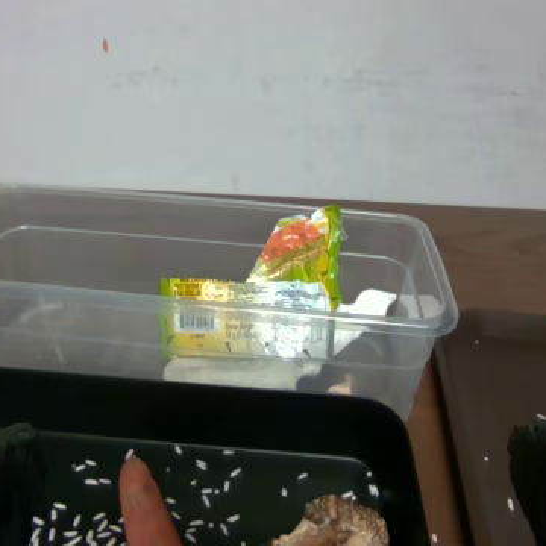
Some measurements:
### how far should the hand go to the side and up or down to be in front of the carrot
2.3 inches to the left, then 5.2 inches down

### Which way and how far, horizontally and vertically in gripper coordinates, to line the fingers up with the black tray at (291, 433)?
0.2 inches to the right, then 5.3 inches down

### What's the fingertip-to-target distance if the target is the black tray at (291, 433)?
7.8 inches

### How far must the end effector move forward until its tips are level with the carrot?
3.3 inches

